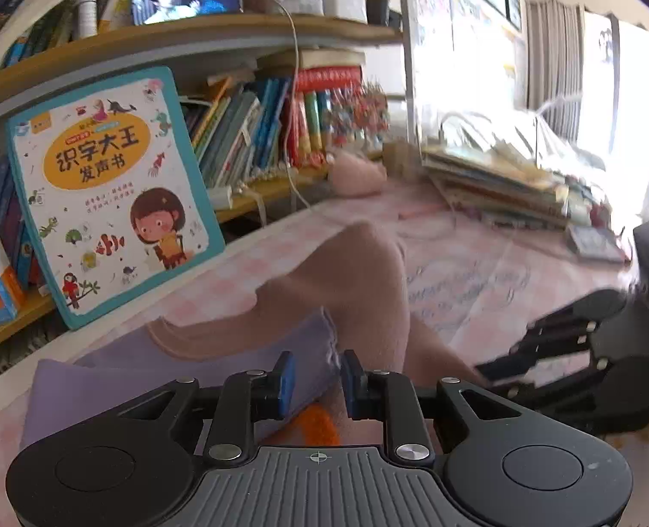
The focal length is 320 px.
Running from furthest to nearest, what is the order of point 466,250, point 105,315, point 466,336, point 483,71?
1. point 483,71
2. point 466,250
3. point 105,315
4. point 466,336

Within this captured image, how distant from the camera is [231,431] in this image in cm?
6.4

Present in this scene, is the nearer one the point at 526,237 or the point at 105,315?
the point at 105,315

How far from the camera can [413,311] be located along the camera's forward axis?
0.977 ft

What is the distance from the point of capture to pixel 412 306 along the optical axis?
11.99 inches

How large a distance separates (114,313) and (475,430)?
15.27 inches

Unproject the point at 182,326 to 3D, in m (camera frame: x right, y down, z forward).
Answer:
(-0.142, 0.062, 0.293)

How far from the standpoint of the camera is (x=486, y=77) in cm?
162.4

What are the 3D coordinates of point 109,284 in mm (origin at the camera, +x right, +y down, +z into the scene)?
(-259, 21, 322)

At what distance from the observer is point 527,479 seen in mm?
42

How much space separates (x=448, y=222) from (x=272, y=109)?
357mm

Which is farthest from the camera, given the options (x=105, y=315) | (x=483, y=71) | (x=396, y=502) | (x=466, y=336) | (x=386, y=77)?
(x=483, y=71)

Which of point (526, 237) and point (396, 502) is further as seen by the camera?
point (526, 237)

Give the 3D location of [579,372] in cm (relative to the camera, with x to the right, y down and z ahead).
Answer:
(15.2, 6.2, 13.6)

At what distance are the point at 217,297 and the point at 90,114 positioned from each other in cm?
28.5

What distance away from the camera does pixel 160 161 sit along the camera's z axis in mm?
356

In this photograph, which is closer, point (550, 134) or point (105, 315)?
point (105, 315)

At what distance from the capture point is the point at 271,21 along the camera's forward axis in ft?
1.193

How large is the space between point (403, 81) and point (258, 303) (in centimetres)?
65.5

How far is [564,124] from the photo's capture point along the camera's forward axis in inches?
95.59

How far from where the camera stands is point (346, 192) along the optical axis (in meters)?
0.541

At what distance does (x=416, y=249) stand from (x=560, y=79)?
141.34 inches

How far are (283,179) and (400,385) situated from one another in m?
0.486
